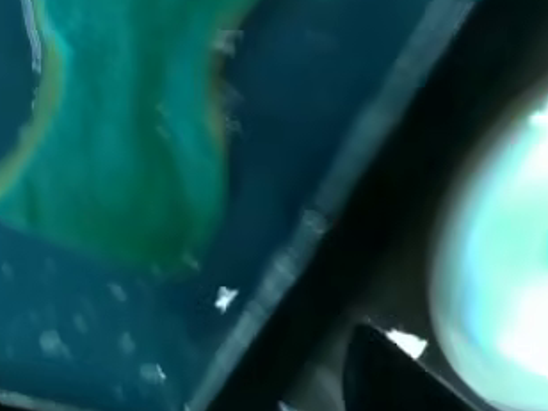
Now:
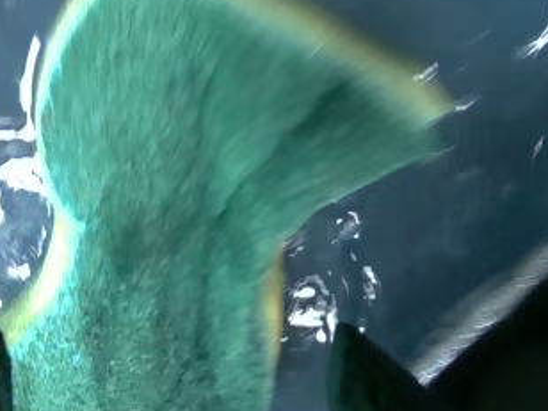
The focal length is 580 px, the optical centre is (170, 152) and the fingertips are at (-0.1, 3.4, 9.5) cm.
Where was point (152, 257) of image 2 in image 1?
[124, 60]
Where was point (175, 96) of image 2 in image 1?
out of view
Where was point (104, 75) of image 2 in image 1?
out of view
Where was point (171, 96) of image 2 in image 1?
out of view
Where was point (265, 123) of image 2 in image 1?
out of view
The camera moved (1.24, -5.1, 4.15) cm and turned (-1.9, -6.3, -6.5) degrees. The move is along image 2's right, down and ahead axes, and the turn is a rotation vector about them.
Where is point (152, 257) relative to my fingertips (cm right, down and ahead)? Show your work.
Match in image 1: (124, 60)
Lens distortion: small
Corrected for the turn = (124, 60) rotated by (1.9, 6.3, 6.5) degrees = (200, 39)
Disparity in y = 39 - 257 = -218 px
Pixels from centre = 39 - 152 = -113 px
Depth = (focal length · move down - pixels from centre · move ahead) / disparity = (580 · (-5.1) - (-113) · 4.15) / (-218) = (-2958 - (-468.95)) / (-218) = -2489.05 / (-218) = 11.4 cm
Right of the camera = (x - centre x) · depth / focal length = (152 - 170) · 11.4 / 580 = -0.4 cm
Down from the camera = (y - centre y) · depth / focal length = (257 - 152) · 11.4 / 580 = 2.1 cm
Offset = (right, down, depth) - fingertips = (-0.4, 2.1, 11.4) - (-0.1, 3.4, 9.5) = (-0.3, -1.3, 1.9) cm
If I closed now, would that point be between the fingertips? no
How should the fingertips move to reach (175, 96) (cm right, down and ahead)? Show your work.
Match in image 1: out of view, so can't triangulate
Estimated depth ≈ 10.1 cm
Right of the camera = (x - centre x) · depth / focal length = (175 - 170) · 10.1 / 580 = 0.1 cm
Down from the camera = (y - centre y) · depth / focal length = (96 - 152) · 10.1 / 580 = -1.0 cm
Offset = (right, down, depth) - fingertips = (0.1, -1.0, 10.1) - (-0.1, 3.4, 9.5) = (0.2, -4.4, 0.6) cm
If I closed now, would that point be between the fingertips? no
